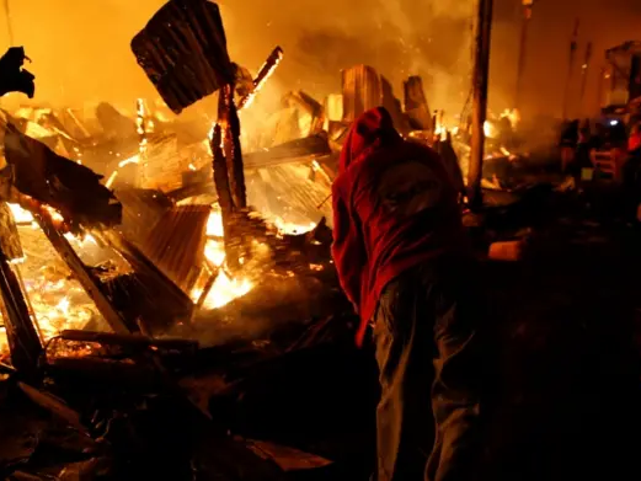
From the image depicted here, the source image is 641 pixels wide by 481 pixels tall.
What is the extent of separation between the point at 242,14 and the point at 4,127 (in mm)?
17511

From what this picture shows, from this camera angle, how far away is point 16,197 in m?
4.60

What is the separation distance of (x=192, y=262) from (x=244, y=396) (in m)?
2.94

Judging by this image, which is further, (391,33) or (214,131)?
(391,33)

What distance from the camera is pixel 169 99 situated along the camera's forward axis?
19.2 ft

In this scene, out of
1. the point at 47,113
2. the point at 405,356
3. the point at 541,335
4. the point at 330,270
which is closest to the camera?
the point at 405,356

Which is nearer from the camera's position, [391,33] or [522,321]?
[522,321]

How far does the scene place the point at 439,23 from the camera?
89.6 feet

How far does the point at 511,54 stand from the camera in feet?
98.5

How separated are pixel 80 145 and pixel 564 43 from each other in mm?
29148

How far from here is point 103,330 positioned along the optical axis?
5.42m

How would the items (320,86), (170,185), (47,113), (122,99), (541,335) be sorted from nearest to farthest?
(541,335), (170,185), (47,113), (122,99), (320,86)

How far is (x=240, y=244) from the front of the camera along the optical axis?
6.59 m

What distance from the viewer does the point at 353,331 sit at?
453cm

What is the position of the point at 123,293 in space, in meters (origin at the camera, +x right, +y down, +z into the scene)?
(-2.25, 0.60, 5.50)

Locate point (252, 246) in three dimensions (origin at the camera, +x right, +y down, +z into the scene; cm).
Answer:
(-93, 8, 661)

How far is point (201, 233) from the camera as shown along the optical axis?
264 inches

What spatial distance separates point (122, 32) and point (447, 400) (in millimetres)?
19028

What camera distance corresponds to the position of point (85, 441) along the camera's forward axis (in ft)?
11.8

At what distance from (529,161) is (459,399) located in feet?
62.0

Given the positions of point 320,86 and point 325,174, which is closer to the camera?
point 325,174

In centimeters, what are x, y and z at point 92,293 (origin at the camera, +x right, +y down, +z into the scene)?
(-240, 56, 508)

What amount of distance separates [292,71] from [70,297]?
18561 mm
